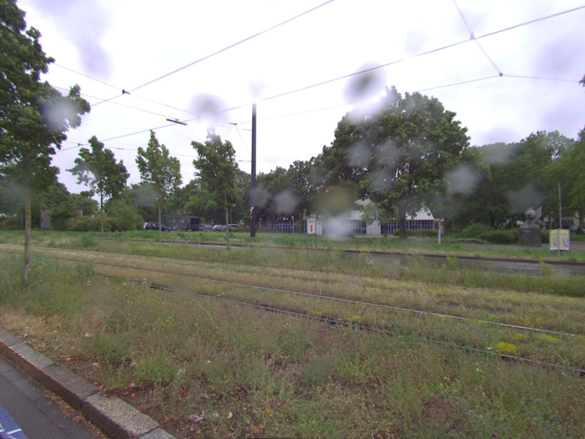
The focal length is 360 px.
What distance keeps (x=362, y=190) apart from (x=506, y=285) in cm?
1974

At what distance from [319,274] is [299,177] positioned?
3571cm

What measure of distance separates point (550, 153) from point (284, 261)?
2797 inches

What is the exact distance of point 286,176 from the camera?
149ft

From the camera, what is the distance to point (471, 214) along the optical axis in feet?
166

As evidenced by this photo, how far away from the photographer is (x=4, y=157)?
22.5ft

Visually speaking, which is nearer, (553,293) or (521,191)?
(553,293)

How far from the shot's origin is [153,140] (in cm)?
2034

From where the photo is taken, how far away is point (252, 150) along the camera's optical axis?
101 feet

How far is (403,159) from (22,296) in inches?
1228

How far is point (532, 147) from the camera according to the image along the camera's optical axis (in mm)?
65004

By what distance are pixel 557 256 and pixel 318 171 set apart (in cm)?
2469

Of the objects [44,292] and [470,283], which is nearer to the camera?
[44,292]

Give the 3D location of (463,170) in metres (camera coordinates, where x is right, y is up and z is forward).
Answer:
(12.92, 3.59, 28.37)

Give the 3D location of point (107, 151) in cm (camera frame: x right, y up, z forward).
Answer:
(-1237, 442, 2371)

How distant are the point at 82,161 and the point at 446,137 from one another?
25.4 meters

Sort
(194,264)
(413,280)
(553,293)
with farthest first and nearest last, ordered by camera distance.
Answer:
(194,264) → (413,280) → (553,293)

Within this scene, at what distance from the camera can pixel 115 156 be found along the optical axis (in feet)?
79.0

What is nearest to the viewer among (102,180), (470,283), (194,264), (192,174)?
(470,283)

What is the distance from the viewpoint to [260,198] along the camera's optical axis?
172 ft

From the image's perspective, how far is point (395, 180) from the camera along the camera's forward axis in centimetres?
3032

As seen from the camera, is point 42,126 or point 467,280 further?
point 467,280

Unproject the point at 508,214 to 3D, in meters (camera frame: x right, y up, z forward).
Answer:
(28.28, 0.60, 49.52)
